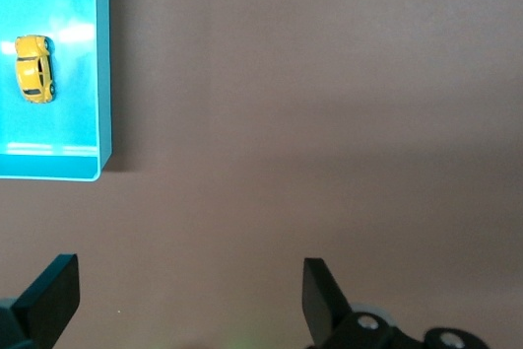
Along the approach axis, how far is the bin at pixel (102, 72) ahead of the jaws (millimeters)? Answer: Roughly 401 mm.
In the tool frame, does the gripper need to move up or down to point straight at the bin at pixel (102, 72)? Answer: Shift up.
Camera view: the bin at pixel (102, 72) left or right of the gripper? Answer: The answer is left.
